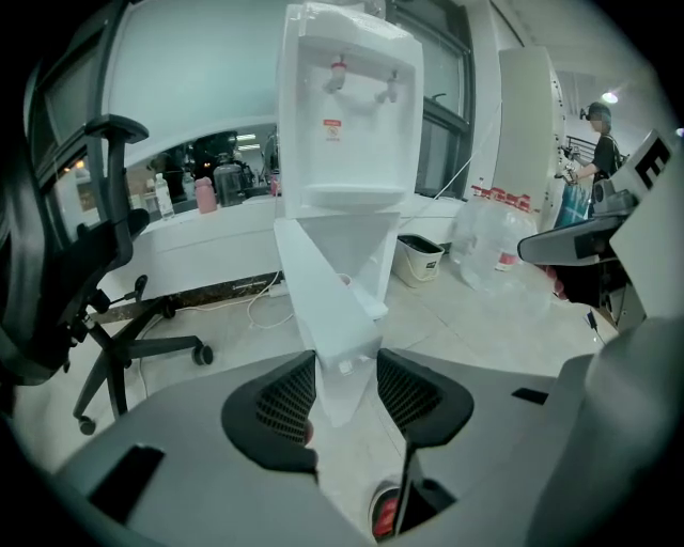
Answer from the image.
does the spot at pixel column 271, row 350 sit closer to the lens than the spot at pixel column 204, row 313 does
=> yes
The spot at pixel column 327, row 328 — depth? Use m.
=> Close to 0.107 m.
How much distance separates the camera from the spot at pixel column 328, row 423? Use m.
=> Somewhere near 0.307 m.
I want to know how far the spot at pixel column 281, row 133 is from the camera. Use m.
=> Its depth is about 0.202 m.
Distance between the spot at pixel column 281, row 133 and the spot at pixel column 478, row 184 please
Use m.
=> The distance is about 1.504 m.
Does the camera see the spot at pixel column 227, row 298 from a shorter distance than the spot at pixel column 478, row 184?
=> yes
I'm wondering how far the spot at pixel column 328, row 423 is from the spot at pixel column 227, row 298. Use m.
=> The distance is about 0.632 m.
